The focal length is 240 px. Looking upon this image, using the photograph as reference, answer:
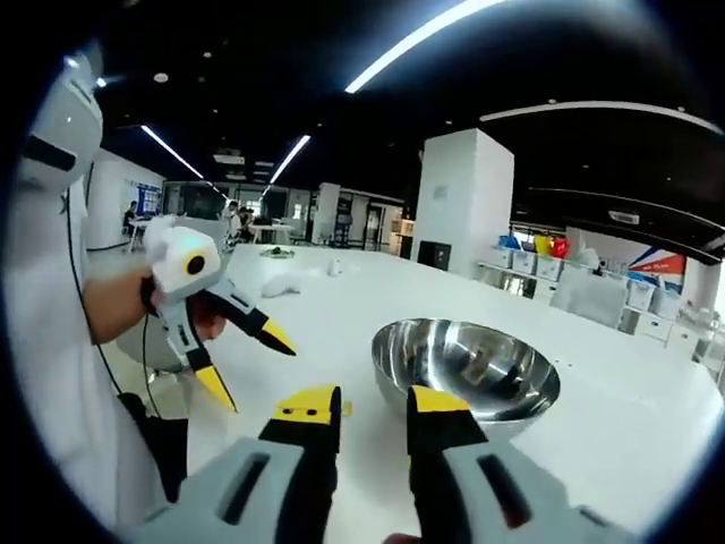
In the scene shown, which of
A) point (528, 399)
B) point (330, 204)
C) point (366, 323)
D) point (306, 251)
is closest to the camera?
point (528, 399)

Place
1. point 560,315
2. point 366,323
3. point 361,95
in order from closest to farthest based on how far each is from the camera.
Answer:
point 366,323
point 560,315
point 361,95

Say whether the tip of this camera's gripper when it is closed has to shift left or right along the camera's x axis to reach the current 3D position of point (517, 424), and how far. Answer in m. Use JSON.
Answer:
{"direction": "right", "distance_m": 0.091}

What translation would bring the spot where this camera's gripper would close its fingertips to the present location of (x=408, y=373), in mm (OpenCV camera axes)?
(28, 56, 120)

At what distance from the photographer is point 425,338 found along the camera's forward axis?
0.279m

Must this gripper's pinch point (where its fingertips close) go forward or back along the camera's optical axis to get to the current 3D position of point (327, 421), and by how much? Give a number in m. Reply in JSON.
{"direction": "back", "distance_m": 0.062}

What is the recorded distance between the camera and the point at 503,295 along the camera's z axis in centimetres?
96.8

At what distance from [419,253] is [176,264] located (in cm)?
310.1

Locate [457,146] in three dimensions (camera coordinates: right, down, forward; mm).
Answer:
(1141, -1712, 2793)

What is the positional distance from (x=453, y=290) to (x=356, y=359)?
0.681 metres

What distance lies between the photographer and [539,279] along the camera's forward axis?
195.2 centimetres

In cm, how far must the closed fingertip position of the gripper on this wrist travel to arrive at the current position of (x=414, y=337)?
15.7

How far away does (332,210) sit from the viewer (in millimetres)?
5917

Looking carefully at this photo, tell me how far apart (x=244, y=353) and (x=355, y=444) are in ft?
0.706

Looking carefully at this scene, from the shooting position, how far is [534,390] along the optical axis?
0.182 metres

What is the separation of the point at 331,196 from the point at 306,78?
3.753m

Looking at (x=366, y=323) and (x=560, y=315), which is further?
(x=560, y=315)

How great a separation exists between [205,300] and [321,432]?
0.740 feet

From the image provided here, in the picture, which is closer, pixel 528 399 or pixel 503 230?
pixel 528 399

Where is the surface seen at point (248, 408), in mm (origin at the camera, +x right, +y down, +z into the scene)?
(-133, 145, 201)

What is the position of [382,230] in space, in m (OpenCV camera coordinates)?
(0.228, -1.038, 5.848)

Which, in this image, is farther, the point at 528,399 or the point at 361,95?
the point at 361,95

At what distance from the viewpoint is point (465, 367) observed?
0.839 ft

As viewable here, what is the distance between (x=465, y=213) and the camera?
8.816 feet

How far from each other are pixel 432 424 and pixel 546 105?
3137mm

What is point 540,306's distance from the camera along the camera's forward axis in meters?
0.831

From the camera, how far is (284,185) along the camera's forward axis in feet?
19.241
